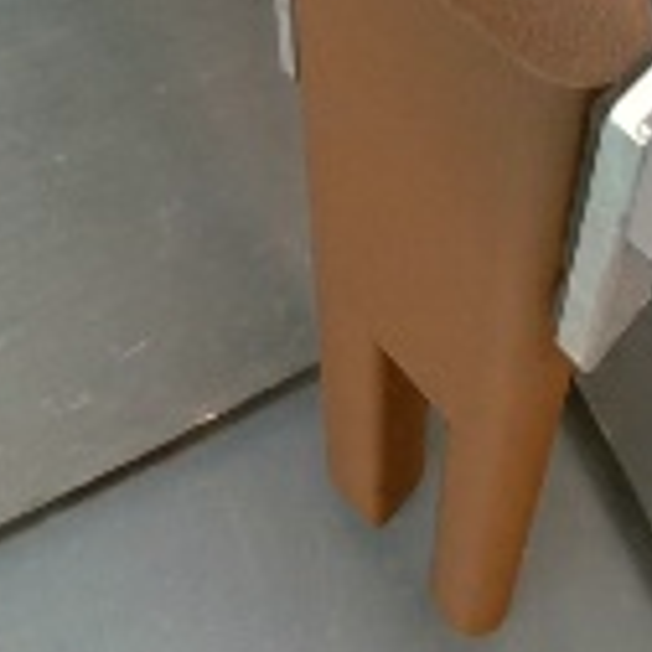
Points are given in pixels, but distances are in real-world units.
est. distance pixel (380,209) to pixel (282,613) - 0.11 metres
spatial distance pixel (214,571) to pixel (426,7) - 0.15 metres
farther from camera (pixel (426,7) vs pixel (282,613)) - pixel (282,613)
